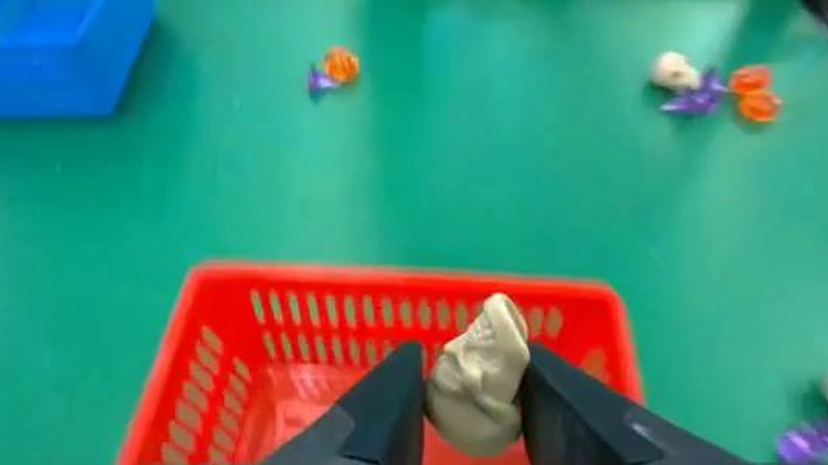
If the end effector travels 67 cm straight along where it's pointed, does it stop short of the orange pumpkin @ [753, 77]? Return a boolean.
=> False
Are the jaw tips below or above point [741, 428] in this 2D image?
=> The jaw tips appear above point [741, 428] in the 2D image.
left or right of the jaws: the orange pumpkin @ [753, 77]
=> It's right for the orange pumpkin @ [753, 77].
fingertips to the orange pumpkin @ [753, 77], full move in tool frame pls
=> It's 22.4 cm to the right, 7.2 cm up and 28.6 cm forward in the gripper's frame.
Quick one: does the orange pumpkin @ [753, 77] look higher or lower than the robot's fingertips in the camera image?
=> The orange pumpkin @ [753, 77] is higher in the camera image.
